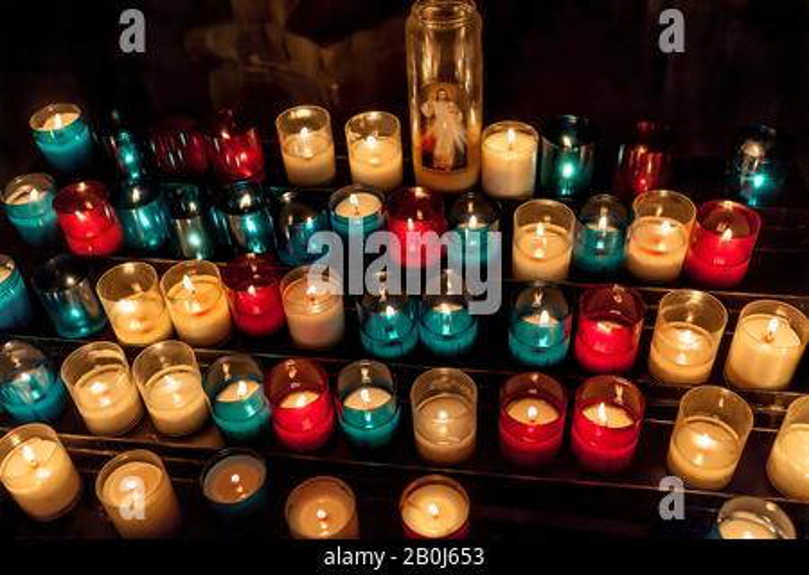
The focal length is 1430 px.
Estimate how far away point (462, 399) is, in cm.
97.1
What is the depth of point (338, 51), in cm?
111.4
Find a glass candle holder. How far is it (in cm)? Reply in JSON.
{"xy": [709, 437], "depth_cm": 93.8}
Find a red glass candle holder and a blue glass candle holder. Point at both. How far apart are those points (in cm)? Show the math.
Red glass candle holder: pixel (606, 423), depth ≈ 94.6 cm
Blue glass candle holder: pixel (367, 405), depth ≈ 96.4 cm
Difference across the image ≈ 15.9 cm
Depth difference = 96.4 − 94.6 = 1.8 cm
Distance = √(difference across the image² + depth difference²) = √(15.9² + 1.8²) = 16.0 cm
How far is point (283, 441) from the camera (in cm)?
97.0
